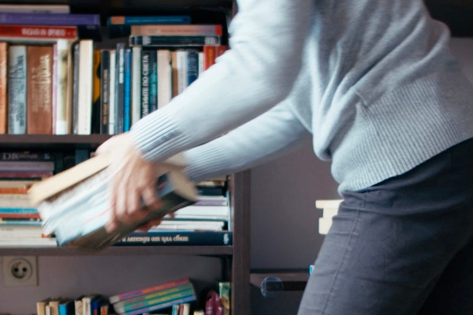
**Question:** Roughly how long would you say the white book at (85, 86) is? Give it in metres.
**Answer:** ~0.24 m

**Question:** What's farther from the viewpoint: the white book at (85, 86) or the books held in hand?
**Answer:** the white book

